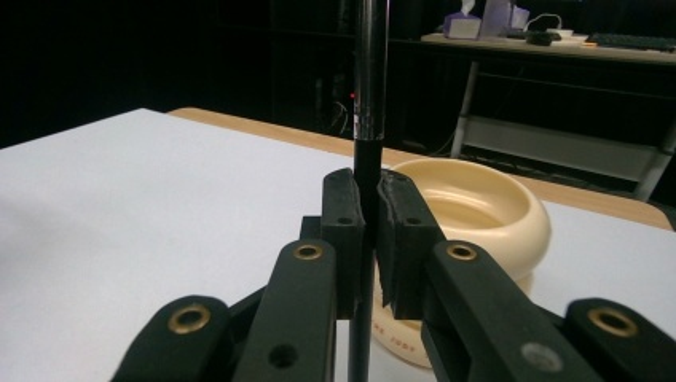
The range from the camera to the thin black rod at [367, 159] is 10.0 centimeters.
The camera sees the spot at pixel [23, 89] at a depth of 102.3 centimeters.
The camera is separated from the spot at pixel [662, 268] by 28.5 centimeters.
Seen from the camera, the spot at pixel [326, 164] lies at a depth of 44.9 centimeters.
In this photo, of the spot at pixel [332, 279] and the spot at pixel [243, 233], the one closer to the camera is the spot at pixel [332, 279].
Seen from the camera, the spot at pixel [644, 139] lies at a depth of 129.0 centimeters.
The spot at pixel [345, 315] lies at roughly 8.5 centimeters from the camera.
